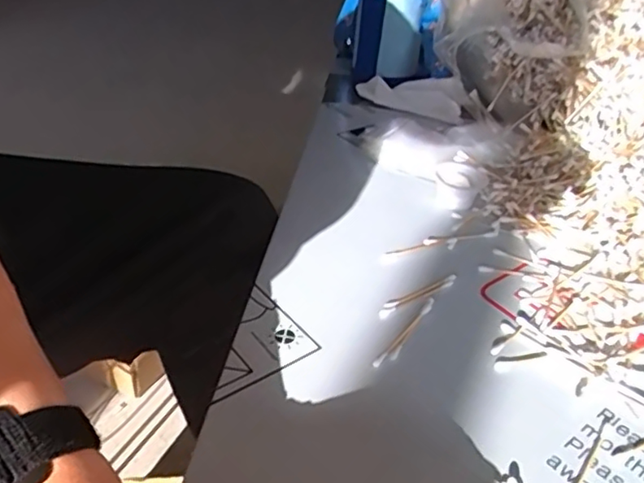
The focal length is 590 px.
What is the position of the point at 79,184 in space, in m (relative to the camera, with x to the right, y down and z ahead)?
(-0.234, -0.055, 0.585)

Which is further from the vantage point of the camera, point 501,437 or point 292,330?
point 292,330

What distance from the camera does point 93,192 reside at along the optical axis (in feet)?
1.916

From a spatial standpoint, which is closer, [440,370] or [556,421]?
[556,421]

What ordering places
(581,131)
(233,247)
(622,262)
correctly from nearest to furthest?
(622,262)
(233,247)
(581,131)

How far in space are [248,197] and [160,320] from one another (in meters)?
0.166

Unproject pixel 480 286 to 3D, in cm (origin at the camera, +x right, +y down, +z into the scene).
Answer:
(12.6, 3.6, 46.3)

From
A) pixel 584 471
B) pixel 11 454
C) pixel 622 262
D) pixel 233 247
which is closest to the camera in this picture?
pixel 11 454

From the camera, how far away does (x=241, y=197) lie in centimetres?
53.3

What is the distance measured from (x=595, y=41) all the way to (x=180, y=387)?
576mm

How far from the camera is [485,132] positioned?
65.9 centimetres

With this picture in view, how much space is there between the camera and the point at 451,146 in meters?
0.658

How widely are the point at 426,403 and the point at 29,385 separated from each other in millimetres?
226

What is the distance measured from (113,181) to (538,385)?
423mm

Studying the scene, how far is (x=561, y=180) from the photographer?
0.557 metres

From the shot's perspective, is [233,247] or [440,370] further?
[233,247]

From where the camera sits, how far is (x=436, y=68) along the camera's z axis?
76.0 centimetres

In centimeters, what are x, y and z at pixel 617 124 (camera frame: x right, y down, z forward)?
(32.4, -12.8, 62.8)

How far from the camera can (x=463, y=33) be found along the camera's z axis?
0.701 metres

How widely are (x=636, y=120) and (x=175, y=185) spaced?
485mm

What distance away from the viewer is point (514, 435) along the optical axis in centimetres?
34.6

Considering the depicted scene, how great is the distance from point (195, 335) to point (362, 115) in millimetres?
333

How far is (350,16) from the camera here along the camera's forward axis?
2.736 ft
